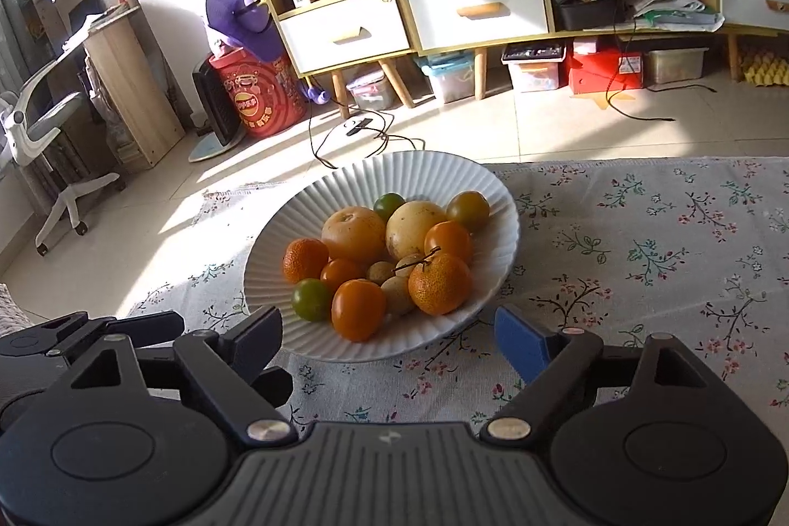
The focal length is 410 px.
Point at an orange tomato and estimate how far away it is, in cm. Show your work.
Pixel: (359, 300)
Edges: (349, 339), (366, 280)
Size in the image = √((366 − 349)² + (339 − 280)²) = 61 px
Physical size ≈ 3.7 cm
Depth = focal length × physical size / size in the image = 410 × 3.7 / 61 = 24.9 cm
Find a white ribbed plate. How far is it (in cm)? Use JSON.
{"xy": [435, 177], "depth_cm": 34.1}
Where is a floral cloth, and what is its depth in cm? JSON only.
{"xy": [712, 253], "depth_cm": 22.8}
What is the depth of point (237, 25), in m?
1.127
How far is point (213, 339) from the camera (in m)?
0.095
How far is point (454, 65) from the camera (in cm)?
112.8
